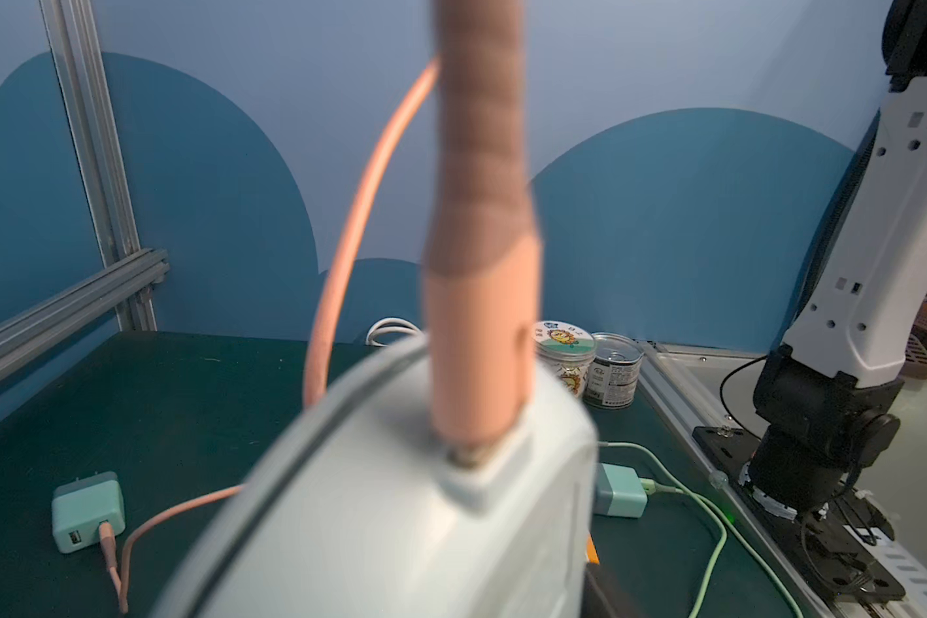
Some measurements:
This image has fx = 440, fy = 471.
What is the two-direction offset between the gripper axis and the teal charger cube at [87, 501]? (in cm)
Left 25.5 centimeters and down 16.1 centimeters.
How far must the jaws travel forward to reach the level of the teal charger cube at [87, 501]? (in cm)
16.9 centimeters.
